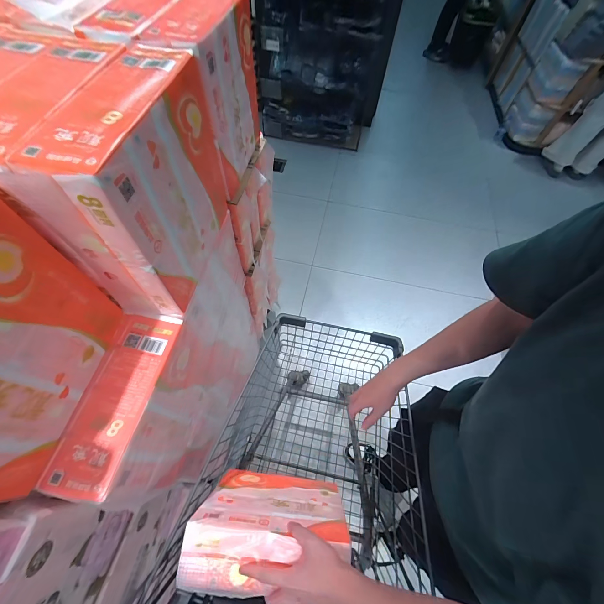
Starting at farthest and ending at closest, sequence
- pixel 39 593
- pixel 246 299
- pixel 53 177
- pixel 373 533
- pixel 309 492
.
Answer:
pixel 246 299 → pixel 373 533 → pixel 309 492 → pixel 39 593 → pixel 53 177

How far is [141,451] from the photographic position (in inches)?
17.57

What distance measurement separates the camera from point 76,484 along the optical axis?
38.4 cm

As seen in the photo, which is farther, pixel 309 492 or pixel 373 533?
pixel 373 533

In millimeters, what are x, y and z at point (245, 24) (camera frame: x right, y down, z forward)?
(-109, -536, 551)

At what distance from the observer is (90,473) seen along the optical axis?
0.389 meters

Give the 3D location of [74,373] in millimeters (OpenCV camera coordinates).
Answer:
(-329, 104, 410)

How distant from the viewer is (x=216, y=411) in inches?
33.32

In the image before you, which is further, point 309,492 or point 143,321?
point 309,492

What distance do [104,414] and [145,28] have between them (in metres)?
0.569

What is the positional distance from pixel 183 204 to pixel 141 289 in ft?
0.483

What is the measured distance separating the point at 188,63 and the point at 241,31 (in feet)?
0.804

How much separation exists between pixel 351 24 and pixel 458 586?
2389mm

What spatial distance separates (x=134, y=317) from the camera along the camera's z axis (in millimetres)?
505

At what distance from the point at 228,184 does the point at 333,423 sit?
2.510 ft

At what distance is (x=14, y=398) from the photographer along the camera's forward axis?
1.075 feet

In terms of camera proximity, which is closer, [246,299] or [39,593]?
[39,593]

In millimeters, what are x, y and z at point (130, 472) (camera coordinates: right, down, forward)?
(-257, 257, 425)

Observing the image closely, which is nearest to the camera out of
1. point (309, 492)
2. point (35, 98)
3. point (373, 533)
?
point (35, 98)

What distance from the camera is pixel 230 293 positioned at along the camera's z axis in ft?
2.509

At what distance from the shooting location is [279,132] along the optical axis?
2367 mm

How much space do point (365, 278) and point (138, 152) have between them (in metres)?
1.551

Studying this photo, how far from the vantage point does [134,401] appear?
435mm
